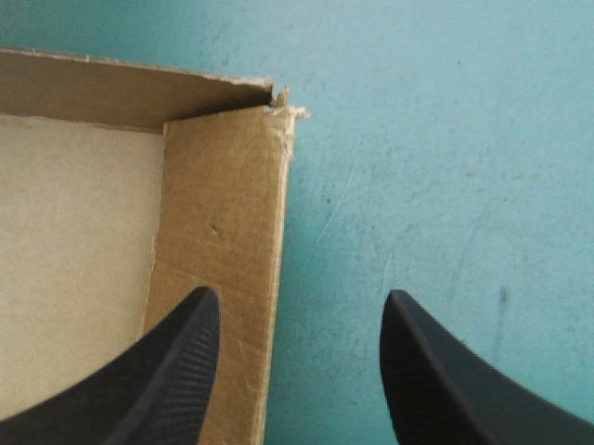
> Find the distance between pixel <148, 317> and the camera. Roughly is fine.
10 in, roughly.
> Point to the box, then give the depth in inches.
<224, 279>, 8 in
> Tell me which of pixel <26, 78> and pixel <531, 404> is more distant from the lens.
My answer is pixel <26, 78>.
